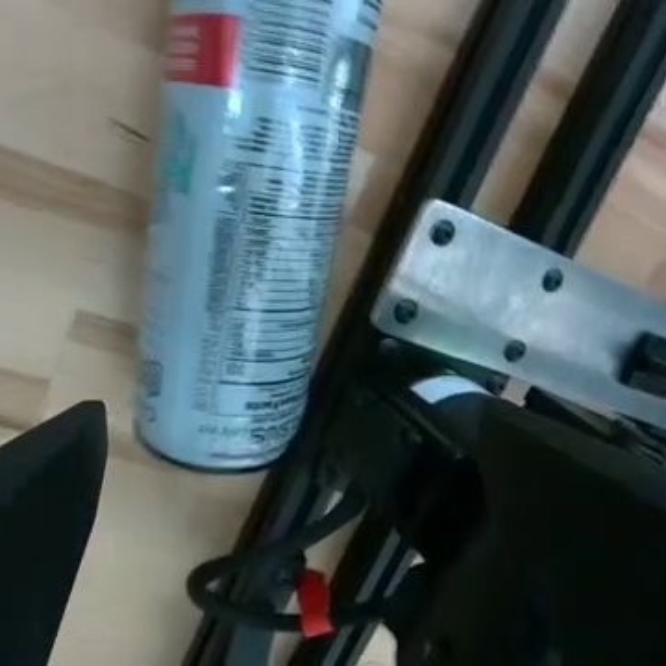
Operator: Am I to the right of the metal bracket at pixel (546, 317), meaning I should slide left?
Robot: No.
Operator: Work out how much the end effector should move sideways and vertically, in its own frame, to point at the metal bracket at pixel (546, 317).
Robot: Right: 10.8 cm; down: 2.1 cm.
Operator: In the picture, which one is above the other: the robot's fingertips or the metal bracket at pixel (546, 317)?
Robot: The metal bracket at pixel (546, 317).
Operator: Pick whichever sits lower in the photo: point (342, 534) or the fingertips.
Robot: Point (342, 534).
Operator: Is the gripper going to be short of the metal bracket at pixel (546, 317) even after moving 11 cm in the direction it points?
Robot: Yes.
